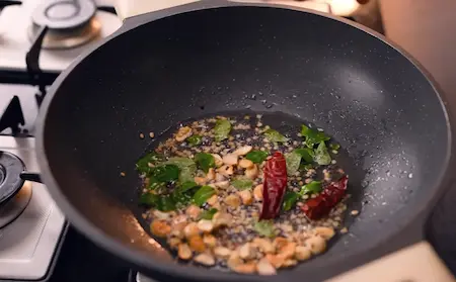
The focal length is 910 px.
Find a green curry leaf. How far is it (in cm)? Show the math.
Location: (313, 135)
Opposite edges: (301, 131), (327, 139)
Apparent span = sqrt((327 - 301)**2 + (139 - 131)**2) = 27 px
Real span ~ 2.2 cm
Depth = focal length * real span / apparent span = 910 * 2.2 / 27 = 74.1 cm
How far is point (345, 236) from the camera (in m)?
0.65
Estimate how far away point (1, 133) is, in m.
0.72
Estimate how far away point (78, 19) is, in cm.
78.5
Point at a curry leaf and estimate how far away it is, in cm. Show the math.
Location: (158, 201)
Opposite edges: (140, 197), (174, 205)
Apparent span = sqrt((174 - 140)**2 + (205 - 197)**2) = 35 px
Real span ~ 2.6 cm
Depth = focal length * real span / apparent span = 910 * 2.6 / 35 = 67.6 cm
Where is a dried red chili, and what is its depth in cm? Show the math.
Location: (274, 186)
Opposite edges: (269, 218), (279, 152)
Apparent span = sqrt((279 - 269)**2 + (218 - 152)**2) = 67 px
Real span ~ 4.9 cm
Depth = focal length * real span / apparent span = 910 * 4.9 / 67 = 66.6 cm
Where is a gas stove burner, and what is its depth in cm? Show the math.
Location: (68, 35)
Opposite edges: (30, 39), (99, 31)
Apparent span = sqrt((99 - 30)**2 + (39 - 31)**2) = 69 px
Real span ~ 6.0 cm
Depth = focal length * real span / apparent span = 910 * 6.0 / 69 = 79.1 cm
